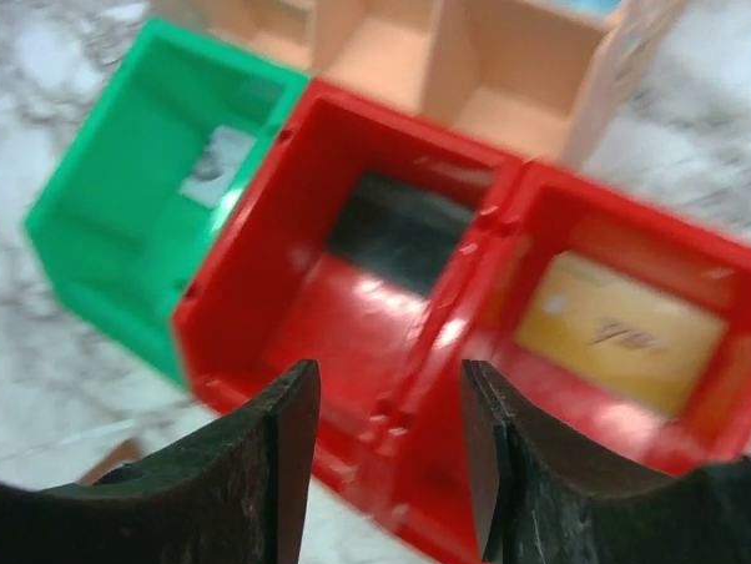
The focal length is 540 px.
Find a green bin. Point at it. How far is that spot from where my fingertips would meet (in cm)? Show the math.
Where the fingertips would meet: at (390, 370), depth ≈ 14.9 cm
Green bin: at (137, 200), depth ≈ 34.6 cm
Ahead = object depth − fingertip depth = 34.6 − 14.9 = 19.7 cm
Right of the fingertips ≈ -17.2 cm
Down from the fingertips ≈ -8.5 cm
Total distance = √(ahead² + right² + down²) = √(19.7² + (-17.2)² + (-8.5)²) = 27.5 cm
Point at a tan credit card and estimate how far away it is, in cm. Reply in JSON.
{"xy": [619, 331], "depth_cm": 27.4}
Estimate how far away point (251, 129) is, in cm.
36.1
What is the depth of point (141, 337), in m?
0.302
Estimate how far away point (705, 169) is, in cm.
28.8
